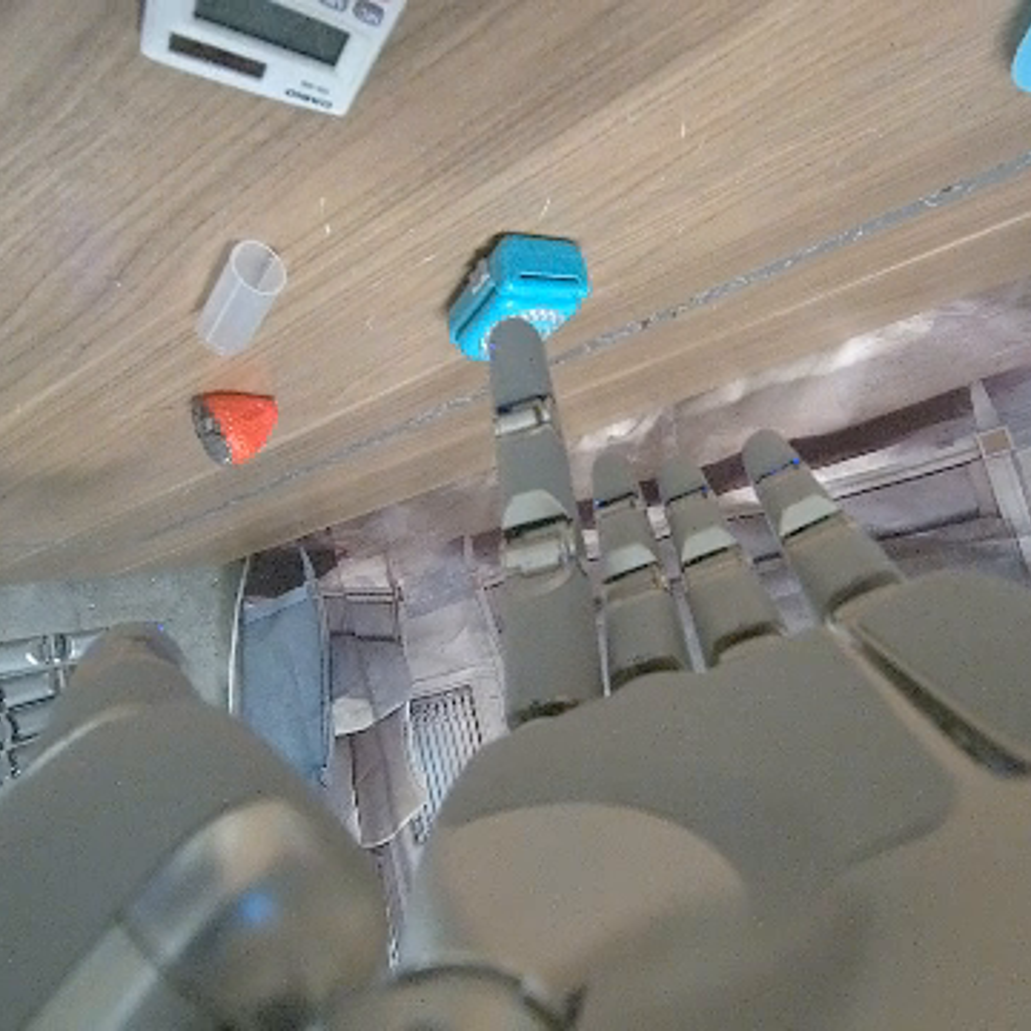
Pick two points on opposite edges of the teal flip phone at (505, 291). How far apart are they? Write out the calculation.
Actual size ≈ 8.0 cm
Endpoints: (446, 314), (585, 261)
Size in the image = sqrt((585 - 446)^2 + (314 - 261)^2) = 149 px
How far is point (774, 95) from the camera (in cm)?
25.8
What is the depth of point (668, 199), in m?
0.314
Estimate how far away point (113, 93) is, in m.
0.186
